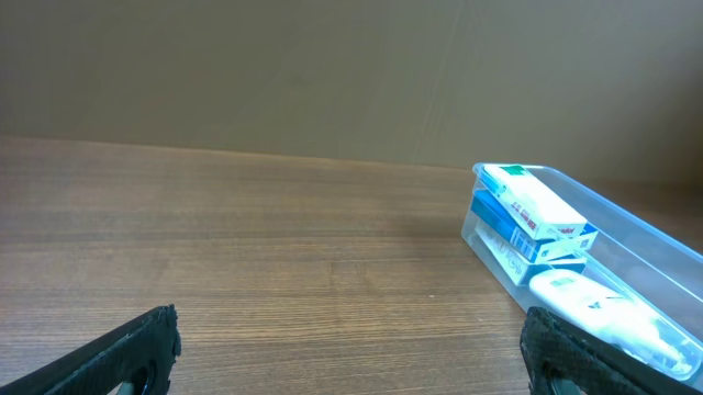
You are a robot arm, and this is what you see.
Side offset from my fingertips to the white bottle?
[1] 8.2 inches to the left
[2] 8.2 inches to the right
2
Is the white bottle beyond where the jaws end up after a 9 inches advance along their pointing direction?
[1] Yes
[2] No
2
